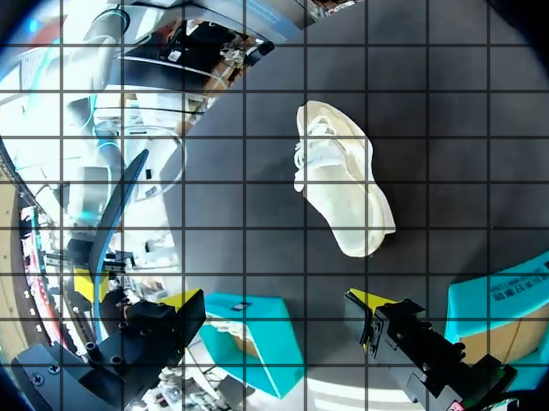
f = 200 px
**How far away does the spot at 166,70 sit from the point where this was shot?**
143.4 cm.

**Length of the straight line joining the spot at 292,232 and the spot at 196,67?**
214.0 cm.

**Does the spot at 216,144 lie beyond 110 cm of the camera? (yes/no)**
No.

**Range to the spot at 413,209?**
28.2 cm.

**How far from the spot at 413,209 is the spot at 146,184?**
424.6 cm.

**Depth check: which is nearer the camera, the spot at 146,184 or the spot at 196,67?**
The spot at 196,67.

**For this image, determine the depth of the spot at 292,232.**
45.1 cm.

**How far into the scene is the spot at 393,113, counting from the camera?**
27.9 cm.

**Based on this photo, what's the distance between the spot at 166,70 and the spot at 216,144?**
170.5 cm.

